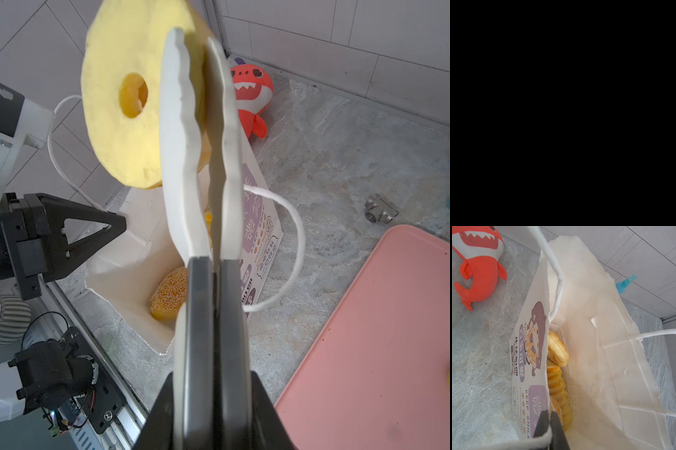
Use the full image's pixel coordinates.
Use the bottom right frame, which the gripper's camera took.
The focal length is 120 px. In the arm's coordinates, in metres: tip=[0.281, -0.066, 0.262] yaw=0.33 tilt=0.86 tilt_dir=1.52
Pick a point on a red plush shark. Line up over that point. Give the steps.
Red plush shark: pixel (478, 264)
Going straight down, the gripper lands at: (505, 396)
Offset right in the image ≈ -0.097 m
Offset up in the image ≈ 0.284 m
Image right, in the arm's axes = (cos(yaw), sin(yaw)) = (cos(0.33), sin(0.33)) = (0.946, 0.324)
Image up, in the arm's axes = (-sin(yaw), cos(yaw)) = (-0.324, 0.946)
Move = offset right * image right + offset up * image up = -0.097 * (0.946, 0.324) + 0.284 * (-0.324, 0.946) = (-0.184, 0.237) m
New position = tip + move = (0.281, -0.066) + (-0.184, 0.237) = (0.097, 0.171) m
Length of the move = sqrt((-0.184)^2 + 0.237^2) = 0.300 m
Lined up to begin with (within 0.02 m)? 0.300 >= 0.02, so no
